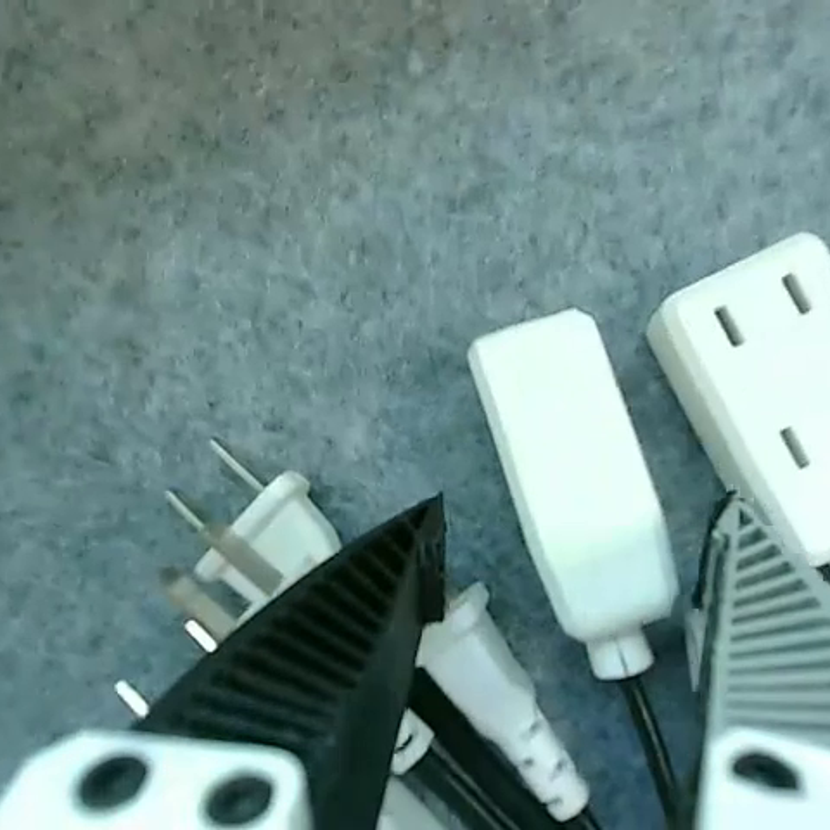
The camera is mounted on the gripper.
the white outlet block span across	2.2 cm
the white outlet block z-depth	12.6 cm
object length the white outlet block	6.1 cm
